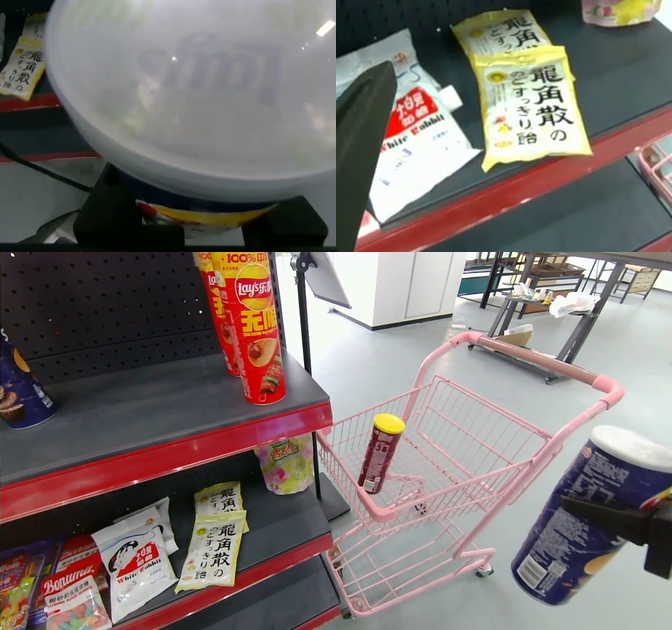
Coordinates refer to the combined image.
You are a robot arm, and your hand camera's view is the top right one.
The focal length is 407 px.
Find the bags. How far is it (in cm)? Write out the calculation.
Position in the image: (525, 95)
Opposite edges: (481, 114), (574, 98)
Size in pixels = √((574 - 481)² + (114 - 98)²) = 94 px
Real size ≈ 12.3 cm
Distance from the camera = focal length · real size / size in pixels = 407 · 12.3 / 94 = 53.3 cm
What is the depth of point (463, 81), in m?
0.588
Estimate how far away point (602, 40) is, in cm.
65.4
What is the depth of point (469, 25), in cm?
65.5
